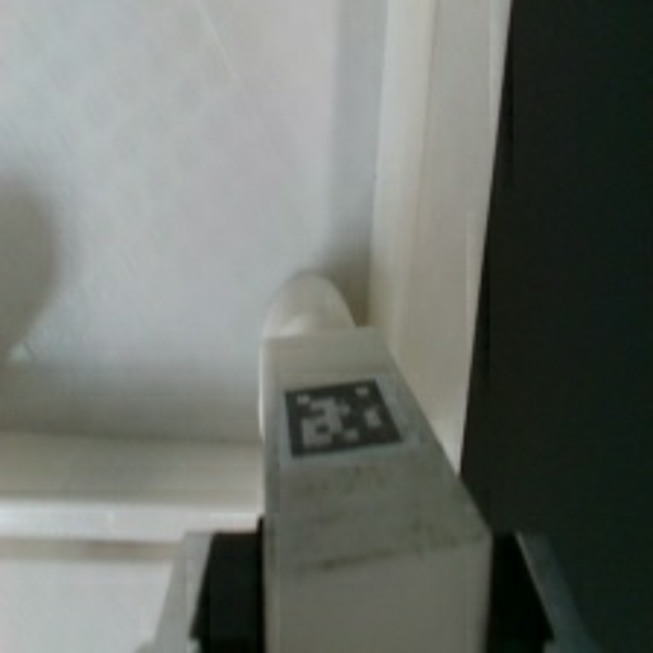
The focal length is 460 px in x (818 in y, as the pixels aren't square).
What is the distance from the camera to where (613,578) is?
0.199m

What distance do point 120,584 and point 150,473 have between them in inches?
0.77

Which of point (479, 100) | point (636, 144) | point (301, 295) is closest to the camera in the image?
point (479, 100)

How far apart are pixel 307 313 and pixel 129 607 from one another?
0.072 m

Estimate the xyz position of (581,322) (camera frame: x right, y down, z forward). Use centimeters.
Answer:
(9.5, 0.0, 17.6)

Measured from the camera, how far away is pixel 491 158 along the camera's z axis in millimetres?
130

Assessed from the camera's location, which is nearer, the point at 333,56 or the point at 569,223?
the point at 333,56

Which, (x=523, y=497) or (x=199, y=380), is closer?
(x=199, y=380)

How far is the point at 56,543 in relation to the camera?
132mm

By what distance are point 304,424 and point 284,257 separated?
2.98 inches

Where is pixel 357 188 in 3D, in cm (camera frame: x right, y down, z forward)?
(0.9, -2.5, 15.3)

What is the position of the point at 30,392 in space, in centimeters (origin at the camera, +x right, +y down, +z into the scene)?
(-9.7, 1.3, 14.9)

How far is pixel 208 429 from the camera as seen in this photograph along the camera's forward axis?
0.524ft

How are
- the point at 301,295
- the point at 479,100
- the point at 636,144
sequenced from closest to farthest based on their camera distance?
the point at 479,100 < the point at 301,295 < the point at 636,144

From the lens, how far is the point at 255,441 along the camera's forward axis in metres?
0.163

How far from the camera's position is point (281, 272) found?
154 millimetres

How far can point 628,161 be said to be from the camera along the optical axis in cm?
16.9

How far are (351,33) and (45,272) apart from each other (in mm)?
104

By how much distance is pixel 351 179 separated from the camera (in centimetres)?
15.2

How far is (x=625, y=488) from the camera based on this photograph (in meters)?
0.193

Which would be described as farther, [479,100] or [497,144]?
[497,144]

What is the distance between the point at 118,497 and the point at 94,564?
12 mm

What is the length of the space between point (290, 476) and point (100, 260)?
0.102 metres
